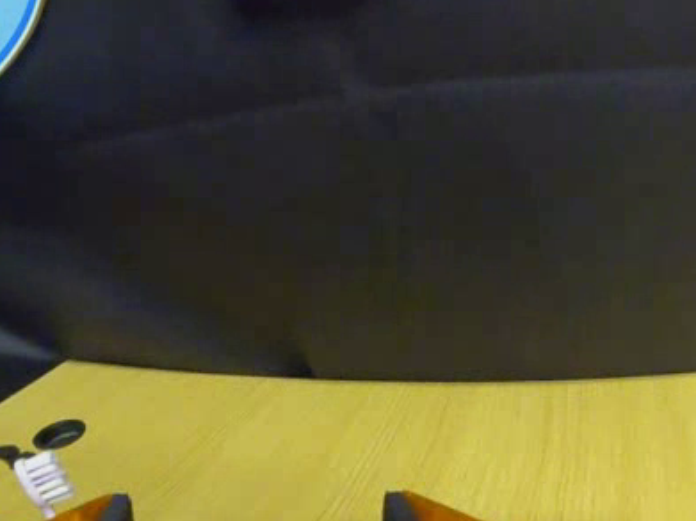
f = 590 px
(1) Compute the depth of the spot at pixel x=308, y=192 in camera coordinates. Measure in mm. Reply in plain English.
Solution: 345 millimeters.
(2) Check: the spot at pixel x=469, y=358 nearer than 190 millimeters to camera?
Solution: no
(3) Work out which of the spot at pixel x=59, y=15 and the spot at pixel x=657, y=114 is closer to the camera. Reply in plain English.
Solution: The spot at pixel x=657, y=114 is closer to the camera.
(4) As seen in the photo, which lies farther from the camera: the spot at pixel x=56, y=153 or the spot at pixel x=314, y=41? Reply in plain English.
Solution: It's the spot at pixel x=56, y=153.
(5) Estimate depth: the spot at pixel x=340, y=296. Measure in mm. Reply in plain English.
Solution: It's 389 millimeters away.
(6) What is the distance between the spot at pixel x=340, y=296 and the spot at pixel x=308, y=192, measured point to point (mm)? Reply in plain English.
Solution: My estimate is 88 millimeters.
